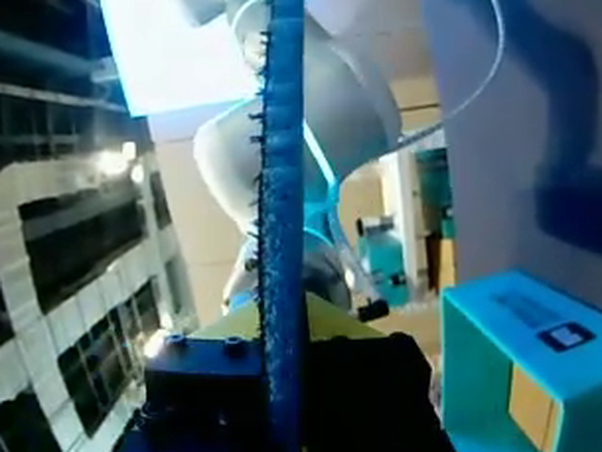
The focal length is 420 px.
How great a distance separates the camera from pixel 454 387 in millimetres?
665

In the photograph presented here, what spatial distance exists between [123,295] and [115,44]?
524.5 cm

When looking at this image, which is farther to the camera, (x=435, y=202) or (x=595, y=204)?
(x=435, y=202)

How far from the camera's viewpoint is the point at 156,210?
6682 mm

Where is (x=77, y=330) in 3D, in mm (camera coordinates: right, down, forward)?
(-2892, 1525, 4890)

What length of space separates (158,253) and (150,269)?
1.132ft

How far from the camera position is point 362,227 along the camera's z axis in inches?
73.05

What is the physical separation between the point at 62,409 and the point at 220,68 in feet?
16.171

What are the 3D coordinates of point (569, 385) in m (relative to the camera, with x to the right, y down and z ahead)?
(0.237, 0.158, 0.301)

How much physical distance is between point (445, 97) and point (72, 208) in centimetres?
529.0

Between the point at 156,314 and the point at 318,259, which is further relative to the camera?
the point at 156,314

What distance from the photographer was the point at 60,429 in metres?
4.235

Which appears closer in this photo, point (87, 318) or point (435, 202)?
point (435, 202)

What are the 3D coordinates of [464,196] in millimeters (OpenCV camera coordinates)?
(349, -52, 845)

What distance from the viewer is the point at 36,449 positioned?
3756 millimetres

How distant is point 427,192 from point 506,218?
1.240 meters

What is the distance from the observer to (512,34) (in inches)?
19.96

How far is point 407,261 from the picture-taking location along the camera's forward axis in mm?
1793

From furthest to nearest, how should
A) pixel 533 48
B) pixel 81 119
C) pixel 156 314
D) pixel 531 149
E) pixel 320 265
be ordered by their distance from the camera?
pixel 156 314 > pixel 81 119 > pixel 531 149 > pixel 533 48 > pixel 320 265

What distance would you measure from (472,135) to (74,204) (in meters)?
5.414

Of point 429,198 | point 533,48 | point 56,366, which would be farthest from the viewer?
point 56,366

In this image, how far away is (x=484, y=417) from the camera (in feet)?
2.213

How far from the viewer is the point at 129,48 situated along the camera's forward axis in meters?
1.499
